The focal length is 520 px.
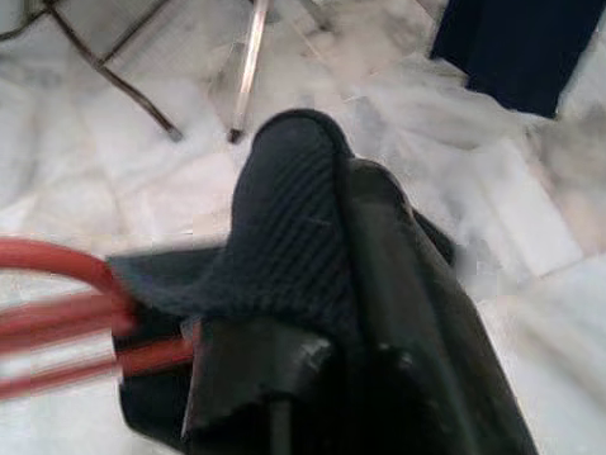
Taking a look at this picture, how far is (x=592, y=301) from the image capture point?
0.91 metres

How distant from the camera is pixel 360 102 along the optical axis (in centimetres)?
114.1

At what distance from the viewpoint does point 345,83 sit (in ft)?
3.84

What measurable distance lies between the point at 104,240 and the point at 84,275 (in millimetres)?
868

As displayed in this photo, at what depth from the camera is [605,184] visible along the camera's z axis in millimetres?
1032

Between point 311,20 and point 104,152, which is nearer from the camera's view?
point 104,152

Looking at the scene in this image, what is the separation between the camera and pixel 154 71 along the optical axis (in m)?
1.19

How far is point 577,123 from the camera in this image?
3.649 ft

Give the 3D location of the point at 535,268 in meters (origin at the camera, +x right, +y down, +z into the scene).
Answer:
(0.415, 0.072, 0.940)

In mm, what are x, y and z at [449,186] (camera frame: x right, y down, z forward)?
(288, -81, 1024)

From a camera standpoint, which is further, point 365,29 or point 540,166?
point 365,29

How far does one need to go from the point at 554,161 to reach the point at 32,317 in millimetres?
1085

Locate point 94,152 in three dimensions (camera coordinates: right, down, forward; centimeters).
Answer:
(-44.7, -16.1, 106.4)

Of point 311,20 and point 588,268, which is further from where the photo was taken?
point 311,20

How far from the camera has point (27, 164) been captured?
41.40 inches

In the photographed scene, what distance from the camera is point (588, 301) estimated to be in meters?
0.91

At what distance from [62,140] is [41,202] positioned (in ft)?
0.53

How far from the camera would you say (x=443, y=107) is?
3.714ft

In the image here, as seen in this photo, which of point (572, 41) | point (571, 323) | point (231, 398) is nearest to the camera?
point (231, 398)

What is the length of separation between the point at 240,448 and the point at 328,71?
3.900ft

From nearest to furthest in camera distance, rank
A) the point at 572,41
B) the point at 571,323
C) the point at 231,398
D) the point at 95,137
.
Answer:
the point at 231,398, the point at 572,41, the point at 571,323, the point at 95,137

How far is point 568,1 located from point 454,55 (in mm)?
289

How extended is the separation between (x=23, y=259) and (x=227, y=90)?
41.36 inches
